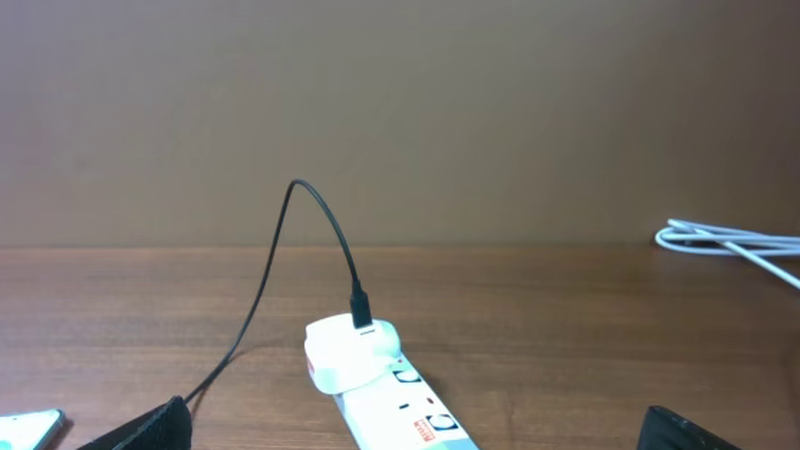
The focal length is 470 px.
Before grasping the phone, what lateral and vertical alignment move is needed?
Options: 295 millimetres right and 184 millimetres down | 295 millimetres right and 184 millimetres up | 295 millimetres left and 184 millimetres up | 295 millimetres left and 184 millimetres down
295 millimetres left and 184 millimetres down
Report the distance the phone lies ahead of the fingertips along the gripper's heading.
Options: 93 millimetres | 172 millimetres
172 millimetres
